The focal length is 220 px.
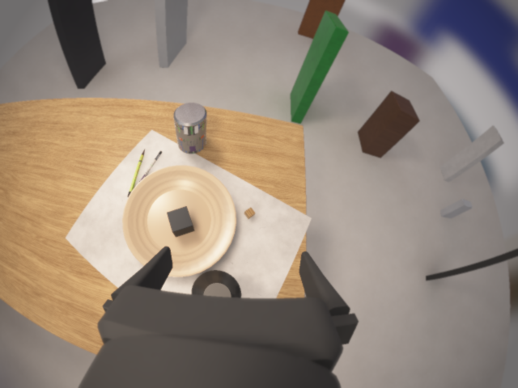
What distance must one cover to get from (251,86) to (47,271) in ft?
5.983

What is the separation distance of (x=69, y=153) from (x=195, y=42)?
2.131 meters

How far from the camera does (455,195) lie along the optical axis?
1804 millimetres

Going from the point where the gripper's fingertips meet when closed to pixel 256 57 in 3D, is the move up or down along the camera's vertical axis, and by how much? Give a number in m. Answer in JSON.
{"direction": "up", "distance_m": 1.448}

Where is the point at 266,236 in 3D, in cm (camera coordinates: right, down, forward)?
(1.5, 9.2, 46.5)

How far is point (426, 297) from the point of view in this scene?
3.936ft

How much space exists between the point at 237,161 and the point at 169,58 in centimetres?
169.8

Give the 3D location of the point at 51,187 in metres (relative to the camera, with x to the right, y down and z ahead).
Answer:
(-0.551, -0.018, 0.387)

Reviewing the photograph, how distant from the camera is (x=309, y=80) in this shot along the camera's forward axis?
124.7cm

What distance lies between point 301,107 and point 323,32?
567 millimetres

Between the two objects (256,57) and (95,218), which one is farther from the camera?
(256,57)

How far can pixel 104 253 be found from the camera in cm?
36.9

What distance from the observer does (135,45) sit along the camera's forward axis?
1733 millimetres

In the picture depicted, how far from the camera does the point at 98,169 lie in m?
0.442

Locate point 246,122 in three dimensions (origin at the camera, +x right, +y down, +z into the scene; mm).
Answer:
(-36, -204, 594)

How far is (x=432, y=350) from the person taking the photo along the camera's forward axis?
3.315ft

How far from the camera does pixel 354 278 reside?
117.1 cm

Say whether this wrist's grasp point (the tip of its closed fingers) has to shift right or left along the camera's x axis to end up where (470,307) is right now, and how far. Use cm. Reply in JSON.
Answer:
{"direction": "right", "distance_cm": 219.8}

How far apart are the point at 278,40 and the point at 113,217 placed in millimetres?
2777

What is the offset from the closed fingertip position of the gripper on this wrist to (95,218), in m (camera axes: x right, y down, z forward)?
(-0.358, 0.015, 0.267)

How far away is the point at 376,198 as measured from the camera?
1.467m

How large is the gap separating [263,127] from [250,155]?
0.111 metres

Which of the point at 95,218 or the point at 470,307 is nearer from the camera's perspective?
the point at 95,218

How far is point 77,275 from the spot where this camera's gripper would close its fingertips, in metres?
0.455

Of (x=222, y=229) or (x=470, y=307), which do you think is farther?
(x=470, y=307)
